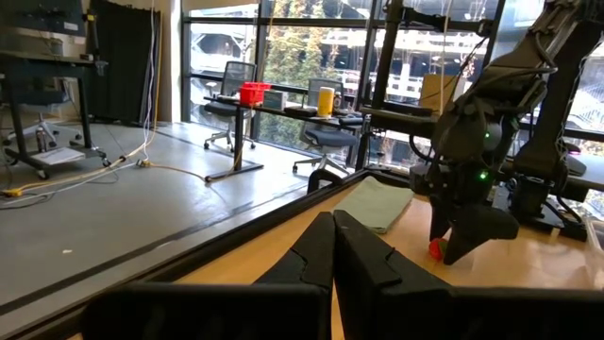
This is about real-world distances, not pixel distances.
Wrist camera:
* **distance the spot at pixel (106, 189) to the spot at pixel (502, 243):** 237 cm
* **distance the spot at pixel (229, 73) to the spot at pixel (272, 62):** 50 cm
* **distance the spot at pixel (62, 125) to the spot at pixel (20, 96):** 115 cm
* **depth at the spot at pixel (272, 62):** 349 cm
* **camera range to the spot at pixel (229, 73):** 342 cm
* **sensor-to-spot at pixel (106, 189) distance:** 213 cm
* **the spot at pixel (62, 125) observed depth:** 331 cm
